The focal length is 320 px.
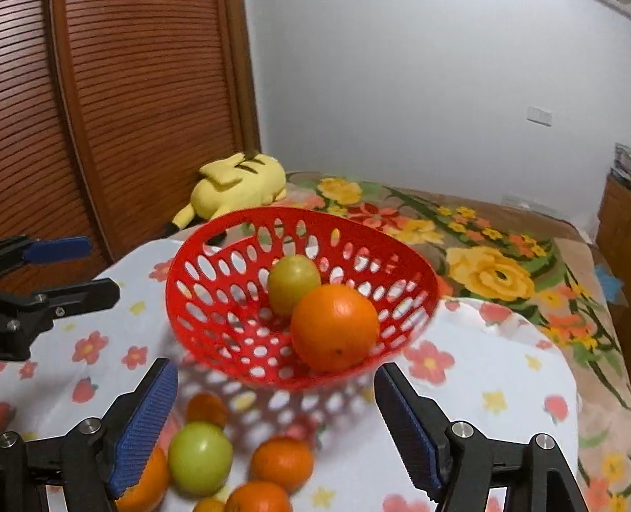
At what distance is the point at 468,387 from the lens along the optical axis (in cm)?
26.8

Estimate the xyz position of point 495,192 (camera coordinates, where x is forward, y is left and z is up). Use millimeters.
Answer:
(1817, -1206, 434)

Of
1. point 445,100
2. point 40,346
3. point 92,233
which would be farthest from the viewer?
point 445,100

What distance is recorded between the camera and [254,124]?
7.185 ft

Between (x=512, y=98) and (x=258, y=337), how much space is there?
1.99m

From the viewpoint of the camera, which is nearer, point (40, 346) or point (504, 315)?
point (40, 346)

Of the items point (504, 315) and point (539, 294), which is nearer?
point (504, 315)

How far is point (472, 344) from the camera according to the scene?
31.3 centimetres

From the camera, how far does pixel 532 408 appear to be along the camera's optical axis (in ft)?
0.77

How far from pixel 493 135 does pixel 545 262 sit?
109.4 cm

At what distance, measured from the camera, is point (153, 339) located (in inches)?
12.63

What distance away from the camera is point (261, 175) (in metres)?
1.13

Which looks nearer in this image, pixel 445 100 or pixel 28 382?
pixel 28 382

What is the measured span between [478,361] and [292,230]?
26.2 cm

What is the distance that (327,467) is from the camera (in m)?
0.21

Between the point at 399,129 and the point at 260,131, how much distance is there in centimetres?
105.4

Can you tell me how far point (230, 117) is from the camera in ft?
3.88

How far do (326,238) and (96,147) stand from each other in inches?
28.91

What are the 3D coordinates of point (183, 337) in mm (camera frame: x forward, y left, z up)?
(217, 100, -62)

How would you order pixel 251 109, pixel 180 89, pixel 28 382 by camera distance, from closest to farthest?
pixel 28 382
pixel 180 89
pixel 251 109

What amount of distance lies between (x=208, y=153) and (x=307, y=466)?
1154 mm

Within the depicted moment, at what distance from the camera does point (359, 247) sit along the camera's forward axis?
1.175 feet

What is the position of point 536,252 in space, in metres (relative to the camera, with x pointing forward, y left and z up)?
(0.962, -0.831, 0.031)
